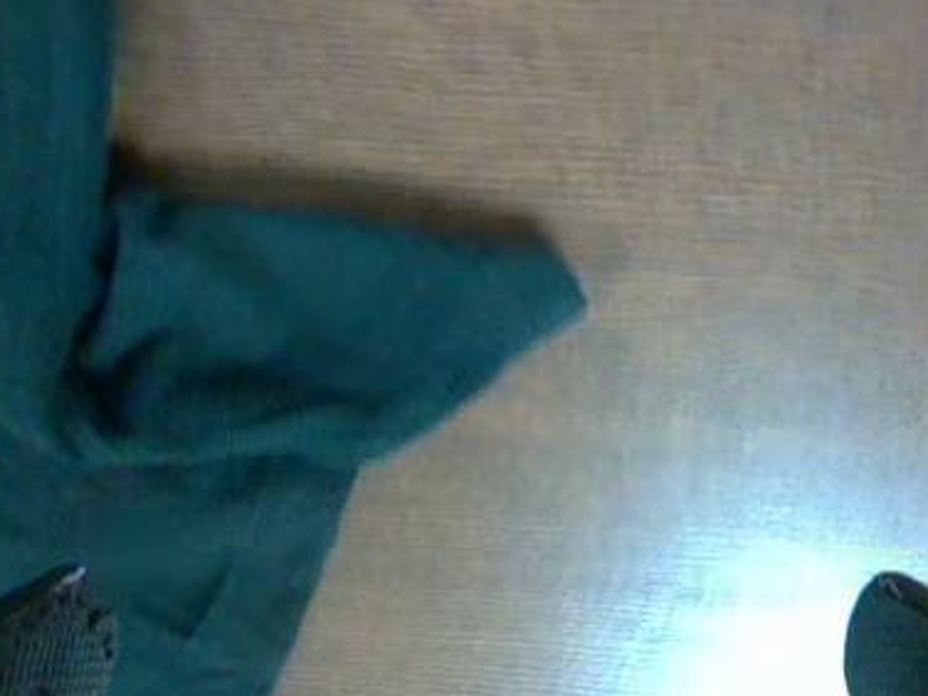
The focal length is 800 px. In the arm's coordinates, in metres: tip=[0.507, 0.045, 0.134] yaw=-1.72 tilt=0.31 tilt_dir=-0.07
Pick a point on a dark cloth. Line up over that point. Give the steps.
Dark cloth: pixel (35, 373)
Going straight down, the gripper lands at: (491, 380)
Error right in the picture ≈ -0.127 m
Error up in the picture ≈ 0.003 m
Picture right, in the arm's axes = (cos(yaw), sin(yaw)) = (cos(-1.72), sin(-1.72)) = (-0.149, -0.989)
Picture up, in the arm's axes = (-sin(yaw), cos(yaw)) = (0.989, -0.149)
Move = error right × picture right + error up × picture up = -0.127 × (-0.149, -0.989) + 0.003 × (0.989, -0.149) = (0.022, 0.125) m
Goal = tip + move = (0.507, 0.045) + (0.022, 0.125) = (0.529, 0.170) m
Length of the move = √(0.022² + 0.125²) = 0.127 m
Lined up before moving (within 0.02 m)? 0.127 ≥ 0.02, so no
